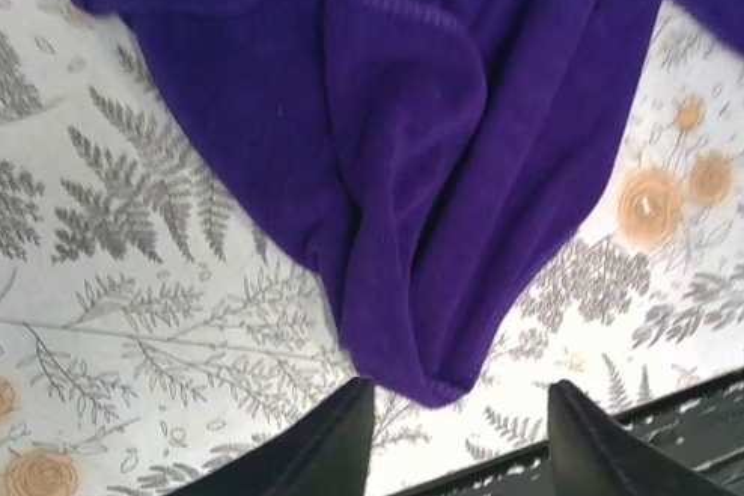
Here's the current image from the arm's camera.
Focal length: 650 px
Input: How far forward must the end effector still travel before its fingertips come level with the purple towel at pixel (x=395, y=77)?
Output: Approx. 0.167 m
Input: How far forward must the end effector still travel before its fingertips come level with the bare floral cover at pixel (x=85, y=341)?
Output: Approx. 0.082 m
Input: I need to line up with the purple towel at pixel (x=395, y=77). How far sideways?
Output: Left 0.030 m
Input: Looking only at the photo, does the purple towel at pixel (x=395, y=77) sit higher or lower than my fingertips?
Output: Higher
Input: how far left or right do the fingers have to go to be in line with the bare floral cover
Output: Left 0.160 m
